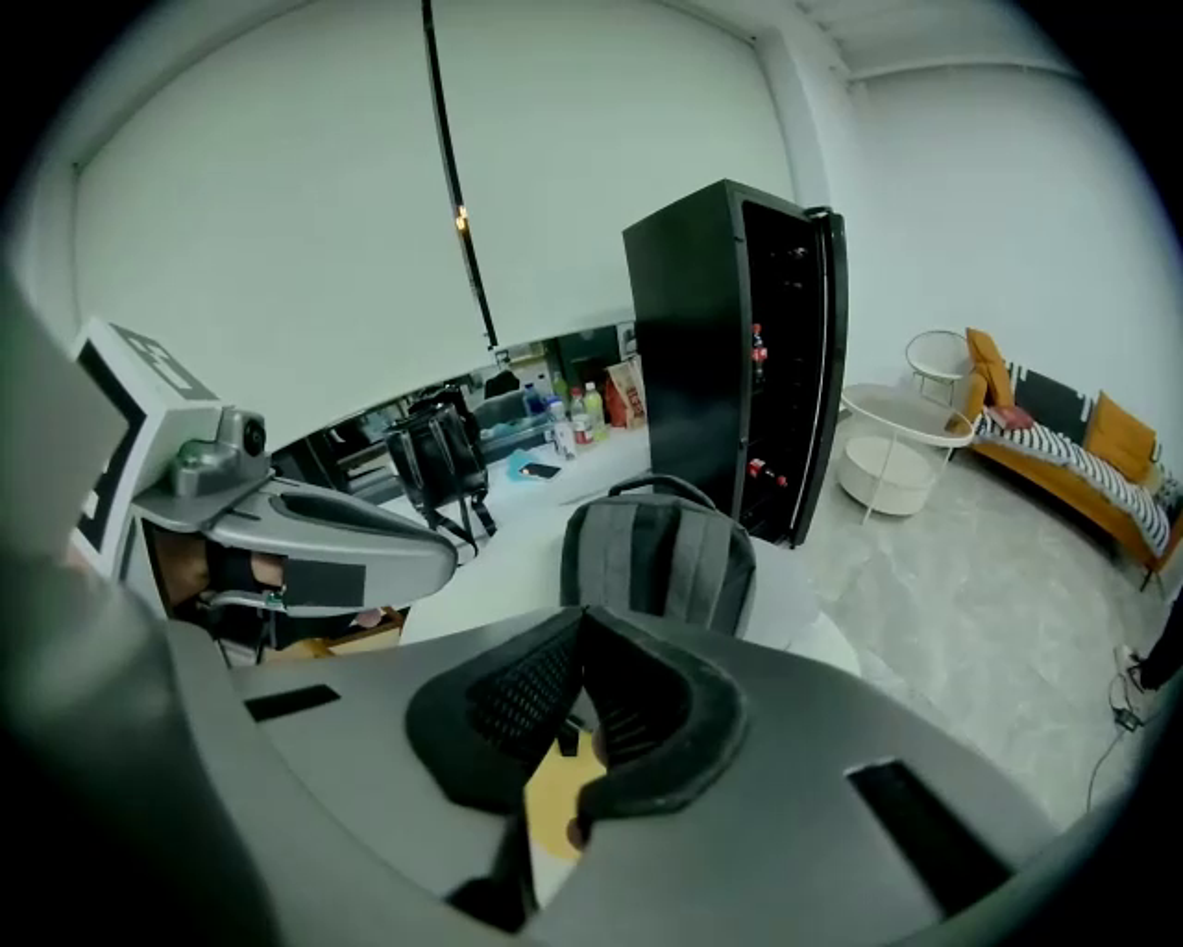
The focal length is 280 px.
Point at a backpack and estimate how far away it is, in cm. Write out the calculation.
Position in the image: (655, 559)
Edges: (563, 535), (755, 568)
Apparent size = √((755 - 563)² + (568 - 535)²) = 195 px
True size ≈ 26.6 cm
Distance = focal length · true size / apparent size = 280 · 26.6 / 195 = 38.2 cm
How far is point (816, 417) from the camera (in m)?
0.664
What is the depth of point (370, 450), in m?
1.148
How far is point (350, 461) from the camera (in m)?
1.073
